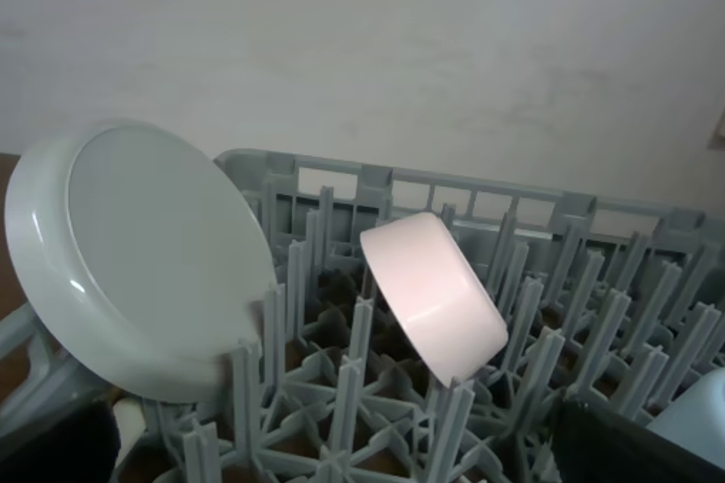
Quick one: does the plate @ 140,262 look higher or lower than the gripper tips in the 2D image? higher
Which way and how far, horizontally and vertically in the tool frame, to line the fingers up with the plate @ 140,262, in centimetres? 10.1cm left; 3.5cm down
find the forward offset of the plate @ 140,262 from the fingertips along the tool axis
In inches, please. about 5.5in
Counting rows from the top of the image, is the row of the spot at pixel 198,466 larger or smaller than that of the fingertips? larger
